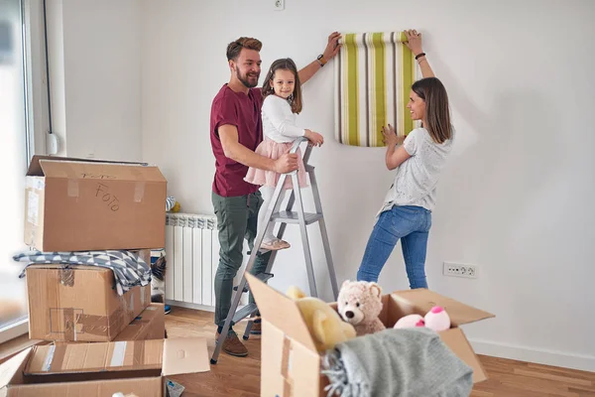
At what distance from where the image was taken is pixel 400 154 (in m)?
2.44

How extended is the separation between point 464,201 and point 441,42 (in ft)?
2.81

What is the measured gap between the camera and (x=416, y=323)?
1.40 metres

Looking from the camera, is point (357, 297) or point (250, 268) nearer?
point (357, 297)

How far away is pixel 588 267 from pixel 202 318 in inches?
87.4

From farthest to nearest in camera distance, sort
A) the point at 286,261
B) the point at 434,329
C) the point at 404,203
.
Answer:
the point at 286,261
the point at 404,203
the point at 434,329

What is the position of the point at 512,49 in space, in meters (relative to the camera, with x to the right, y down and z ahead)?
(1.09, -0.76, 2.57)

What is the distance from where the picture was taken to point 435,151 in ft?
7.67

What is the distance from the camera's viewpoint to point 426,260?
2.81 meters

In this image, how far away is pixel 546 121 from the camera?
2.55 metres

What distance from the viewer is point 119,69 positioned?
3207 mm

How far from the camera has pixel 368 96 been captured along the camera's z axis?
2818mm

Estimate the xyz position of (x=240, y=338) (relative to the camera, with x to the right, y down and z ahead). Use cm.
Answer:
(-33, 80, 290)

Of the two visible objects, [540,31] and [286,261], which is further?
[286,261]

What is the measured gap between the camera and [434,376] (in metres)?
1.21

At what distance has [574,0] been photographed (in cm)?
245

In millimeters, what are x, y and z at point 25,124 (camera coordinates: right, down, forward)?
(-1483, -402, 2754)

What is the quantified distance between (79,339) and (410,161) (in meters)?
1.64

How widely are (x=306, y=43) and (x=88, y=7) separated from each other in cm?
128

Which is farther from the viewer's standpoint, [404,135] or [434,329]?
[404,135]

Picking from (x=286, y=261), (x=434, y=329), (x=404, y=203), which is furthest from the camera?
(x=286, y=261)

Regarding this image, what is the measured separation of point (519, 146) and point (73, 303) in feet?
7.28

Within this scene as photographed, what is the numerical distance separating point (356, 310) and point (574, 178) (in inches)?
68.1
